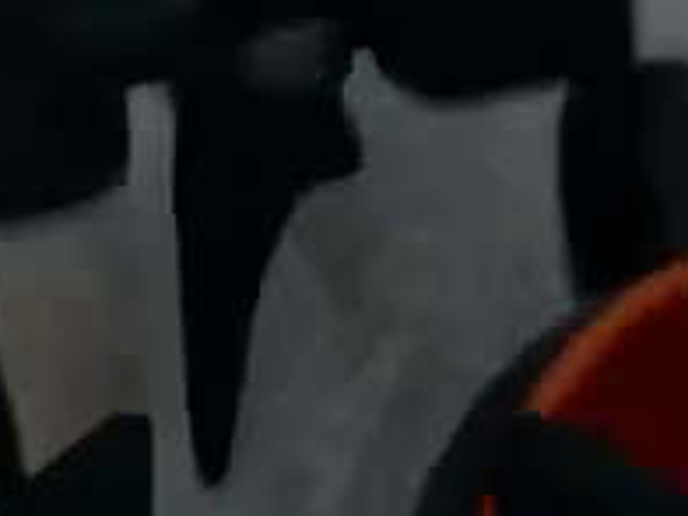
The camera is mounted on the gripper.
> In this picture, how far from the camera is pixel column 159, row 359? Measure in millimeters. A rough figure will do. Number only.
240
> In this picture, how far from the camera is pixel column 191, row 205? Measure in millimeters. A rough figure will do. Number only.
179
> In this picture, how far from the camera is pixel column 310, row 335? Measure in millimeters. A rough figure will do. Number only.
241
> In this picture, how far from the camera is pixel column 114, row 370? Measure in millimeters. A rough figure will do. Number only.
240
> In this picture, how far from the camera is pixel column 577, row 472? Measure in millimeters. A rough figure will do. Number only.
92
